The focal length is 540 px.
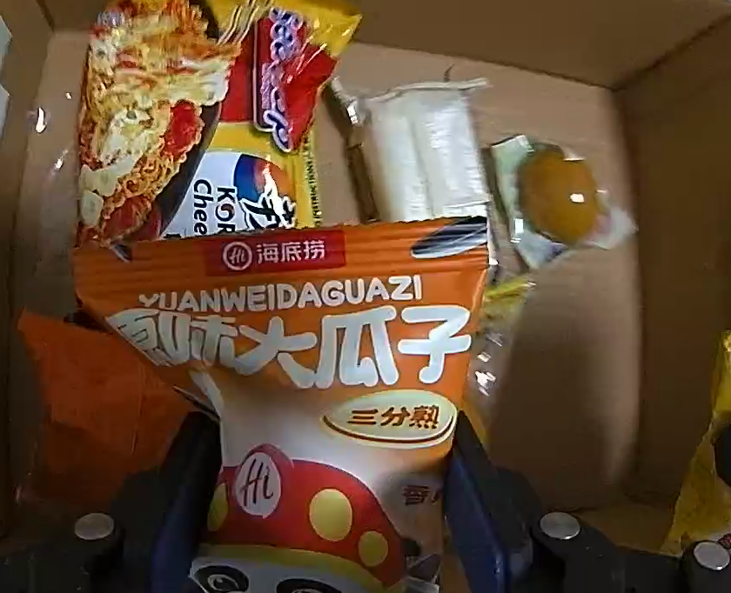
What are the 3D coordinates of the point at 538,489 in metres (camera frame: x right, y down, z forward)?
(0.090, 0.099, 0.252)

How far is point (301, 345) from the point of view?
9.8 centimetres

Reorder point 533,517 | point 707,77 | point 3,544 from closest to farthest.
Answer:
1. point 533,517
2. point 3,544
3. point 707,77

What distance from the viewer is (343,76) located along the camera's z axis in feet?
0.79

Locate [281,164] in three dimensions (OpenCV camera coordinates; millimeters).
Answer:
(-30, -48, 188)

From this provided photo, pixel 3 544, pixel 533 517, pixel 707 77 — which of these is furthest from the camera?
pixel 707 77

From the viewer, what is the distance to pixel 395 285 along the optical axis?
3.84 inches

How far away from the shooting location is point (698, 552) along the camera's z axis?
0.07 meters

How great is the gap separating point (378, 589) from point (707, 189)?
24.6 cm

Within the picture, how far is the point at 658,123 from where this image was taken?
259 mm

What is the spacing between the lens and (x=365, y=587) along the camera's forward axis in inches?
3.87

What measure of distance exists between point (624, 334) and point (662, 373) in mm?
31

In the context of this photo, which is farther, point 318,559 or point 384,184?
point 384,184

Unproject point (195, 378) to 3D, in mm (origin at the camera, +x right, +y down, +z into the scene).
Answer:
(-32, 16, 97)

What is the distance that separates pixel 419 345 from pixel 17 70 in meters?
0.21

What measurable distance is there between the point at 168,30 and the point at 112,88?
34mm

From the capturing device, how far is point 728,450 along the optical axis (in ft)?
0.36

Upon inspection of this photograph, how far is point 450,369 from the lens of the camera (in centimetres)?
9.9

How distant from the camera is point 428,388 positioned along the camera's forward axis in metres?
0.10

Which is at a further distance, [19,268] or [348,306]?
[19,268]

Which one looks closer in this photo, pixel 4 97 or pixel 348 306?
pixel 348 306

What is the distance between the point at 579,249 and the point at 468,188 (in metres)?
0.09
